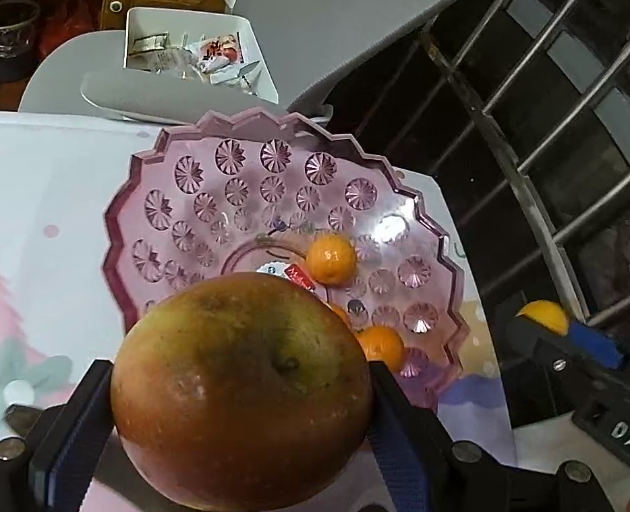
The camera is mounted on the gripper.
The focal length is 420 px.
When the point at (x=84, y=351) and the point at (x=430, y=415) are compared by camera distance, the farther is the point at (x=84, y=351).
Relative to the camera, the point at (x=38, y=492) sits at a depth of 5.7 centimeters.
Comparing the point at (x=74, y=487) with the point at (x=357, y=409), the nearer to the camera is the point at (x=74, y=487).
The distance between the lens and the point at (x=142, y=232) is 25.4 centimeters.
The point at (x=33, y=47) sits 103.7 centimeters from the camera.
The segment joining the point at (x=84, y=351) and the point at (x=33, y=47) has a length of 135.4 centimeters.
The 3D distance between the point at (x=357, y=409) and the point at (x=430, y=415) comes to 1.9 centimeters.
